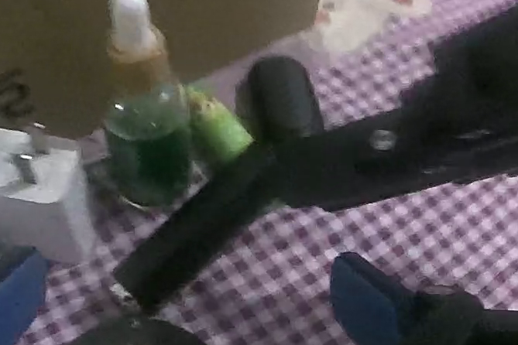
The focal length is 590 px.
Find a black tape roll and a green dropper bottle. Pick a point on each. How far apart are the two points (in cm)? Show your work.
Black tape roll: at (132, 342), depth ≈ 18.2 cm
Green dropper bottle: at (149, 114), depth ≈ 19.2 cm
Difference in the image plane ≈ 7.5 cm
Depth difference = 19.2 - 18.2 = 1.0 cm
Total distance = √(difference in the image plane² + depth difference²) = √(7.5² + 1.0²) = 7.6 cm
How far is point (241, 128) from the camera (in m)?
0.240
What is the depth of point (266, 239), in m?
0.218
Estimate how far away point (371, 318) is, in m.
0.110
